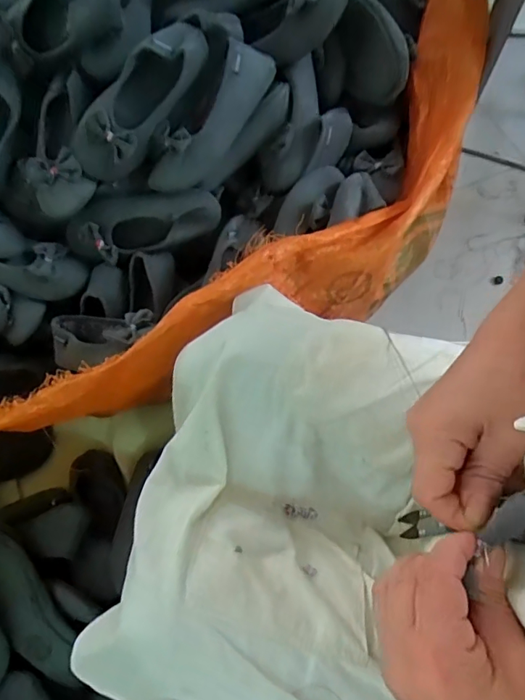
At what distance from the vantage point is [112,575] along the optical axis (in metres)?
0.738

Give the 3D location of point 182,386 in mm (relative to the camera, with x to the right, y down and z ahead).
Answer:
(-86, 39, 531)

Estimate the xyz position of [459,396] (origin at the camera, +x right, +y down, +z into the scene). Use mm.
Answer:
(116, 28, 291)

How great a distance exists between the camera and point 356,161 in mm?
780

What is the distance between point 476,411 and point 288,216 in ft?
1.816

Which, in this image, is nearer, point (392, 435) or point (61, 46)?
point (392, 435)

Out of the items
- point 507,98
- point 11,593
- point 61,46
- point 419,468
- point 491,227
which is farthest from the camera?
point 507,98

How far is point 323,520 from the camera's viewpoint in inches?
19.30

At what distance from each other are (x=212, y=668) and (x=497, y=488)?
249 mm

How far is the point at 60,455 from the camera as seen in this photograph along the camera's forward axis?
0.872 m

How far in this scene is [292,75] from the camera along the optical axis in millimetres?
755

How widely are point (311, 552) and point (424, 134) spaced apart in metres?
0.622

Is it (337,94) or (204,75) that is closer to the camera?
(204,75)

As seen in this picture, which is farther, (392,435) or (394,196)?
(394,196)

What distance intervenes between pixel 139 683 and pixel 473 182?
108.0 cm

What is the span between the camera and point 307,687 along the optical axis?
363mm

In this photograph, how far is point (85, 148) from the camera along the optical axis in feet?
2.312

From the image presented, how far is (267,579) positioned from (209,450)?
5.16 inches

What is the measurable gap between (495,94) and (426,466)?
3.842 feet

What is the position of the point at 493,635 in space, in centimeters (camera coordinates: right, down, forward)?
(11.6, 14.4, 24.9)

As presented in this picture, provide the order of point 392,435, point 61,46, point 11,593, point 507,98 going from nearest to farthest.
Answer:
point 392,435 < point 11,593 < point 61,46 < point 507,98

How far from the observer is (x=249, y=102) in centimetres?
72.4

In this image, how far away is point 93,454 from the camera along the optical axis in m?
0.840
